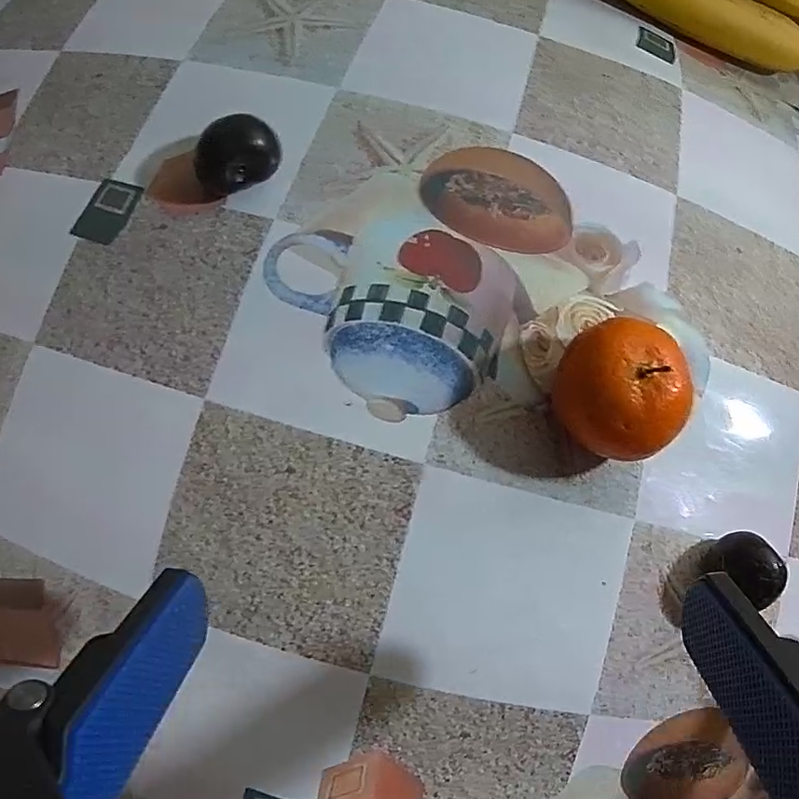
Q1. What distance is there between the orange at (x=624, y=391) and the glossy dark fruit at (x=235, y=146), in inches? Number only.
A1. 5.3

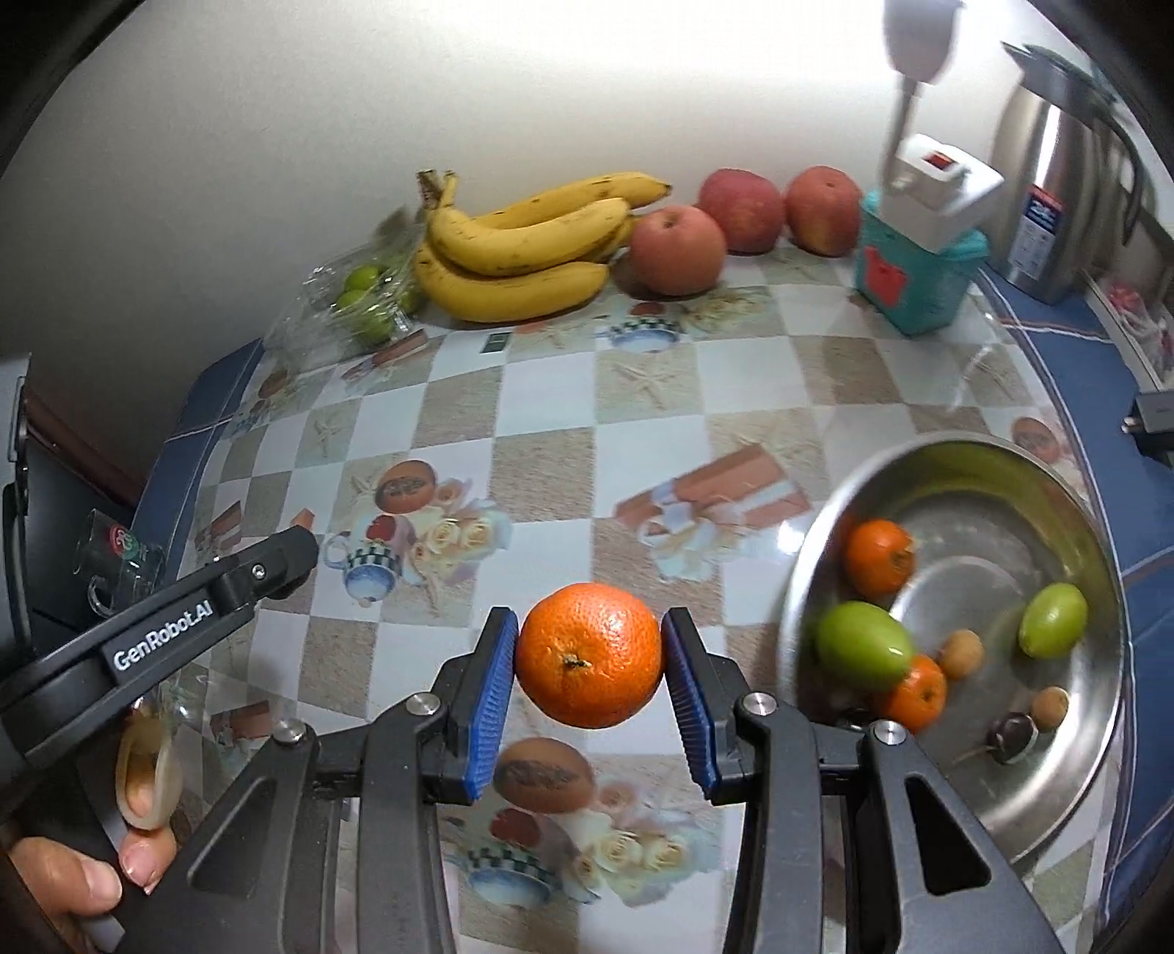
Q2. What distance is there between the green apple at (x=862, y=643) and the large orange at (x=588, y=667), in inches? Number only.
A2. 4.6

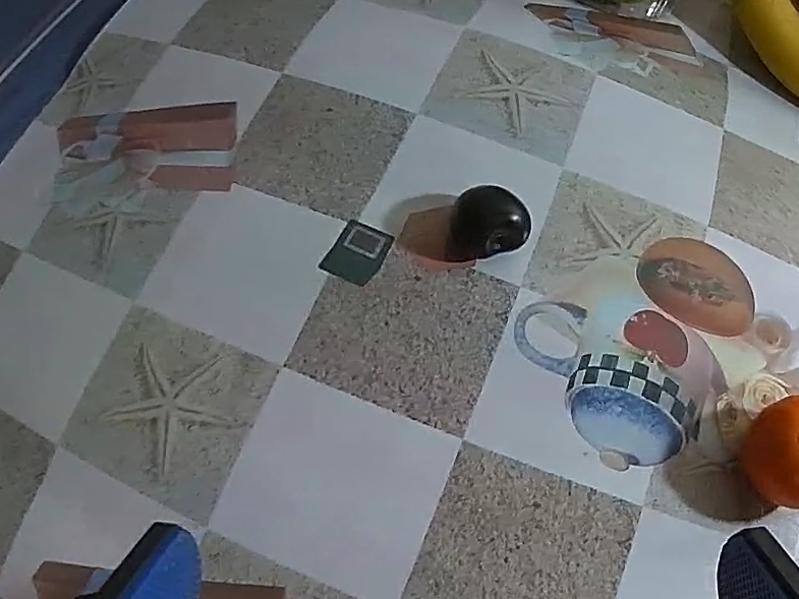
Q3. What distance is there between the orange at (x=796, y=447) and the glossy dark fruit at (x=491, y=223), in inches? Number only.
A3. 5.2

